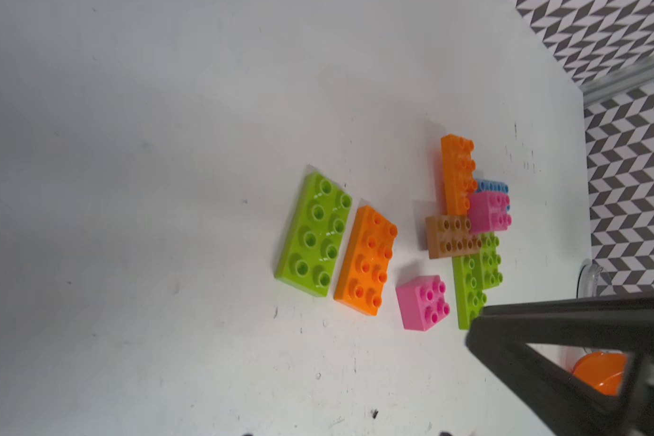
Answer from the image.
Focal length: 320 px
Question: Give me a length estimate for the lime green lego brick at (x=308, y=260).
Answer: 6.3 centimeters

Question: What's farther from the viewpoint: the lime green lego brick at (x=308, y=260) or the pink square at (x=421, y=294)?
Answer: The pink square

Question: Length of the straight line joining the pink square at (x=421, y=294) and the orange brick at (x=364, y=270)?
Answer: 5.2 centimeters

